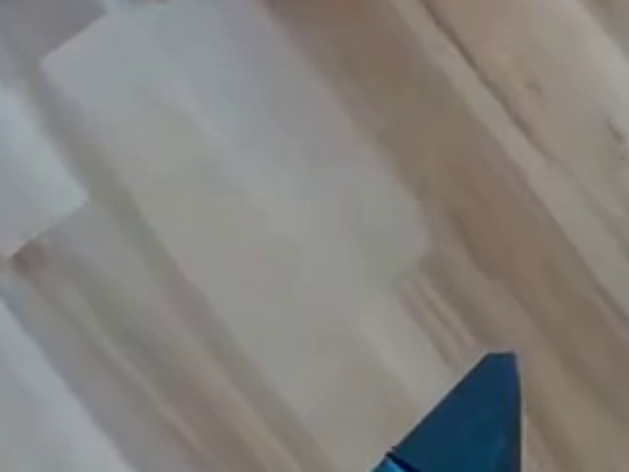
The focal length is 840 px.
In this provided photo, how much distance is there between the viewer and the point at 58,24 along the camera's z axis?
322 millimetres

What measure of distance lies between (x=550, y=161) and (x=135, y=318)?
153 mm

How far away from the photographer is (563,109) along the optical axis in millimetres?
288

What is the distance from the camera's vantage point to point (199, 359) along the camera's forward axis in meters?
0.301

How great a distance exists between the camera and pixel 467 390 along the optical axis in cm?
9.3

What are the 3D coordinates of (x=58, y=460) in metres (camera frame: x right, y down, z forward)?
(-0.083, 0.075, 0.305)

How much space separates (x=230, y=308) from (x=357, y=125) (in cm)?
7.7

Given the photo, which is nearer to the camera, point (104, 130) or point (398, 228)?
point (398, 228)

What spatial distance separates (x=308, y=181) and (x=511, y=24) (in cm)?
9.2

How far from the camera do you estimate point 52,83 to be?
320 mm

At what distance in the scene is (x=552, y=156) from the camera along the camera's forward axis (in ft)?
0.942

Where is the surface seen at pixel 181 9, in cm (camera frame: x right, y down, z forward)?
(-4.4, -8.0, 31.6)

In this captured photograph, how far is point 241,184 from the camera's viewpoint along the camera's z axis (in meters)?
0.305

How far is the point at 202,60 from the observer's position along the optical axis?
312 millimetres

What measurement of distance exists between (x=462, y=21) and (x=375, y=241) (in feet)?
0.278

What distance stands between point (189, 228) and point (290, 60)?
0.223 ft

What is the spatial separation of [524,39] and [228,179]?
0.378 feet

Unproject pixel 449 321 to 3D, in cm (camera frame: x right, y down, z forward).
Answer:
(4.7, 2.9, 28.7)

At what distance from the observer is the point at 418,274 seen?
0.291 m

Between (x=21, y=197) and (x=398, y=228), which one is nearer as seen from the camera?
(x=398, y=228)

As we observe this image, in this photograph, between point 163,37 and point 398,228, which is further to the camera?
point 163,37
